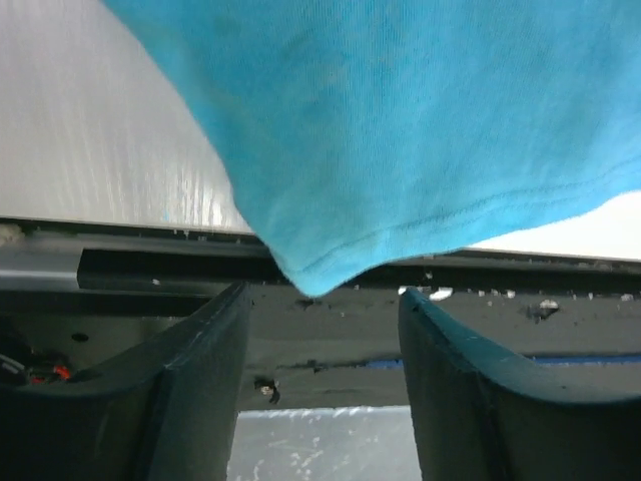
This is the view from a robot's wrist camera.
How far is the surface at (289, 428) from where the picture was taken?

27.8cm

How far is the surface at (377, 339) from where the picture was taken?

21.2cm

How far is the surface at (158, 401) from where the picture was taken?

6.5cm

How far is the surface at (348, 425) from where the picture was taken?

29.0cm

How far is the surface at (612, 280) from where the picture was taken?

21.2cm

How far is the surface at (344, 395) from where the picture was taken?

24.9cm

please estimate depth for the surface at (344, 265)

14.8cm

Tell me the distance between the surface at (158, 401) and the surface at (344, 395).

19.8cm

